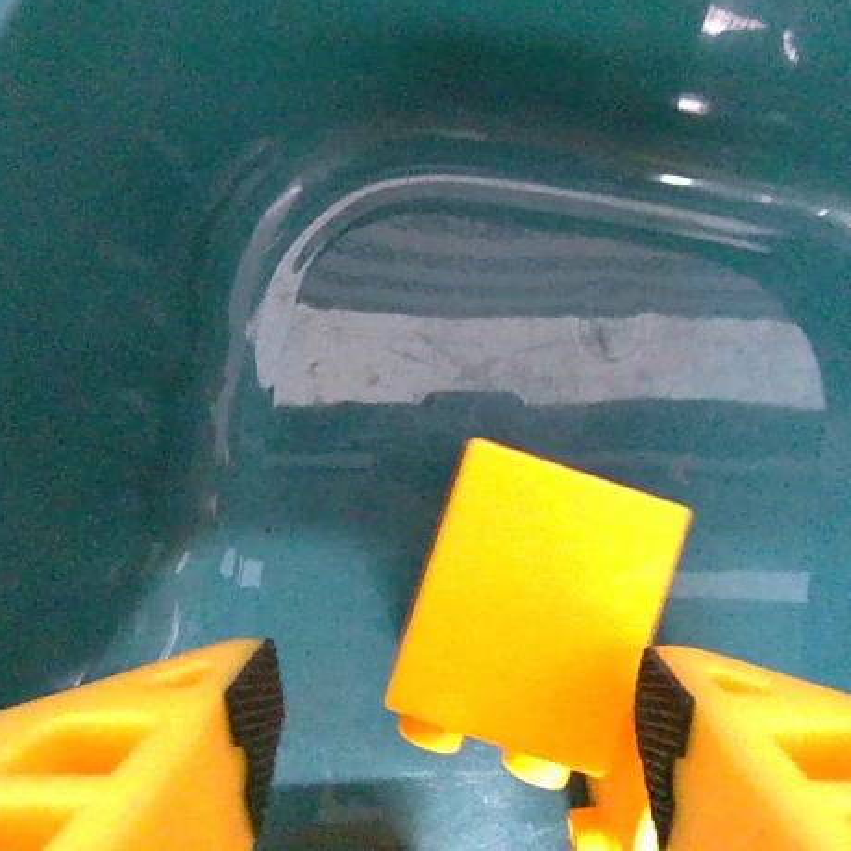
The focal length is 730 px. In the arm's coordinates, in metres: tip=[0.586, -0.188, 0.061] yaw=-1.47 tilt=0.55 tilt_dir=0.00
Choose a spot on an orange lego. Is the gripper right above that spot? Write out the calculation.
Orange lego: pixel (550, 568)
Where the gripper would land: (459, 674)
Error right in the image ~ 0.012 m
Error up in the image ~ 0.014 m
Image right, in the arm's axes = (cos(yaw), sin(yaw)) = (cos(-1.47), sin(-1.47)) = (0.101, -0.995)
Image up, in the arm's axes = (-sin(yaw), cos(yaw)) = (0.995, 0.101)
Move = error right * image right + error up * image up = 0.012 * (0.101, -0.995) + 0.014 * (0.995, 0.101) = (0.015, -0.011) m
Target = tip + move = (0.586, -0.188) + (0.015, -0.011) = (0.601, -0.199) m
Distance to move = sqrt(0.015**2 + (-0.011)**2) = 0.019 m
Lined up (within 0.02 m)? 0.019 < 0.02, so yes
